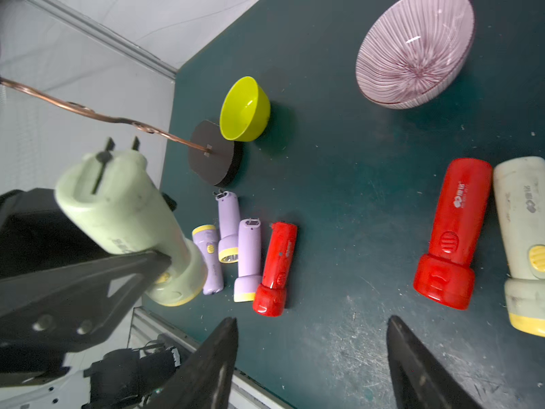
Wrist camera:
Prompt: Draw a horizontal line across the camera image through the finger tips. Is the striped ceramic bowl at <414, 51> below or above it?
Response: above

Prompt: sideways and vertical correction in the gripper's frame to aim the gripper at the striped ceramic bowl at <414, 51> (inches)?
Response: 4.9 inches to the right; 4.4 inches up

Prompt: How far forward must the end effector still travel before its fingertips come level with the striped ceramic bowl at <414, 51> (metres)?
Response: about 0.256 metres

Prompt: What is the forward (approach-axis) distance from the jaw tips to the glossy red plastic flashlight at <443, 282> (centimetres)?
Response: about 8.1 centimetres

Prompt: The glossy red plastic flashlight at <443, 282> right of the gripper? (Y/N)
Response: Y

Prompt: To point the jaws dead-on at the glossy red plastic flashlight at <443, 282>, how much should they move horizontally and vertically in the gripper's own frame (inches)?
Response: 4.4 inches to the right; 2.2 inches down

